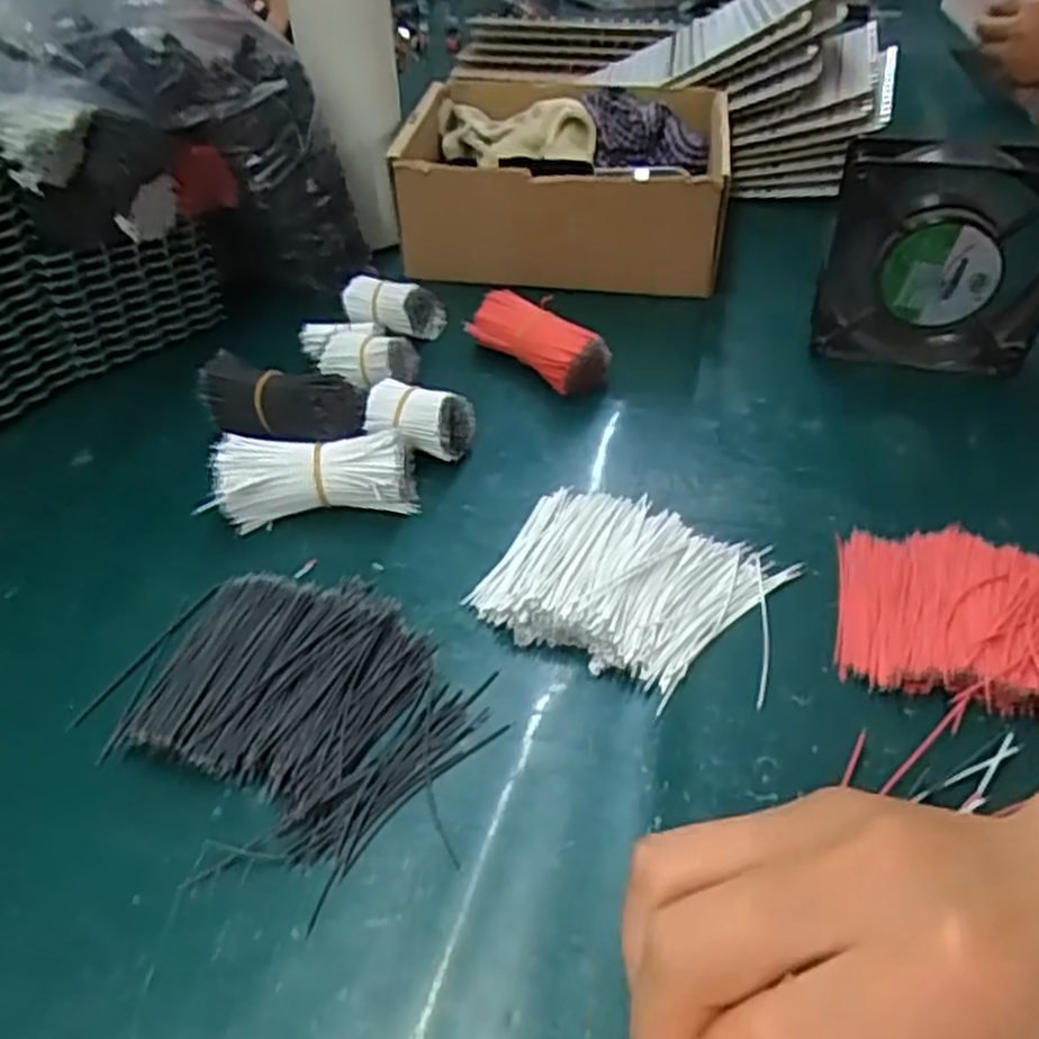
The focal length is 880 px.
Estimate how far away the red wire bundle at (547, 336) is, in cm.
52.0
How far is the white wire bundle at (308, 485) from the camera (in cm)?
42.3
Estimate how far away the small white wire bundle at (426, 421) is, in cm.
45.4
